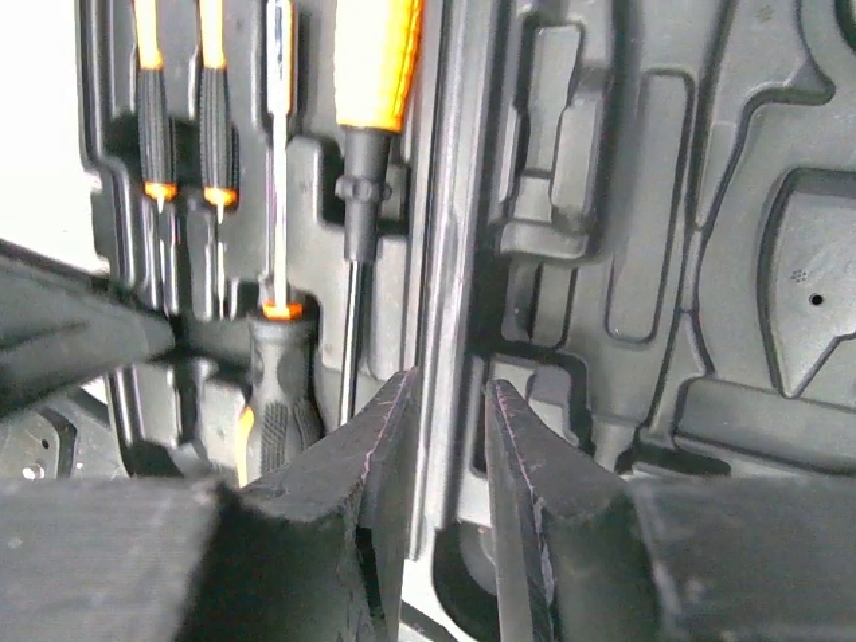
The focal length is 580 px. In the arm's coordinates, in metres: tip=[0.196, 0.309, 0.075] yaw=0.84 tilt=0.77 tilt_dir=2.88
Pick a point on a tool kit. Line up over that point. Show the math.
Tool kit: pixel (637, 218)
Spot straight below the gripper: (510, 348)
Offset right in the picture ≈ 0.038 m
Offset up in the picture ≈ 0.043 m
Picture right, in the arm's axes = (cos(yaw), sin(yaw)) = (cos(0.84), sin(0.84)) = (0.667, 0.745)
Picture up, in the arm's axes = (-sin(yaw), cos(yaw)) = (-0.745, 0.667)
Move = offset right × picture right + offset up × picture up = 0.038 × (0.667, 0.745) + 0.043 × (-0.745, 0.667) = (-0.007, 0.057) m
Target = tip + move = (0.196, 0.309) + (-0.007, 0.057) = (0.189, 0.366) m
Length of the move = √((-0.007)² + 0.057²) = 0.057 m
Already lined up (within 0.02 m)? 0.057 ≥ 0.02, so no
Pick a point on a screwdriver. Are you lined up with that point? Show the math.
Screwdriver: pixel (376, 70)
Spot straight below the gripper: (510, 348)
Offset right in the picture ≈ -0.039 m
Offset up in the picture ≈ 0.086 m
Picture right, in the arm's axes = (cos(yaw), sin(yaw)) = (cos(0.84), sin(0.84)) = (0.667, 0.745)
Picture up, in the arm's axes = (-sin(yaw), cos(yaw)) = (-0.745, 0.667)
Move = offset right × picture right + offset up × picture up = -0.039 × (0.667, 0.745) + 0.086 × (-0.745, 0.667) = (-0.090, 0.028) m
Target = tip + move = (0.196, 0.309) + (-0.090, 0.028) = (0.106, 0.337) m
Length of the move = √((-0.090)² + 0.028²) = 0.094 m
Lined up (within 0.02 m)? 0.094 ≥ 0.02, so no
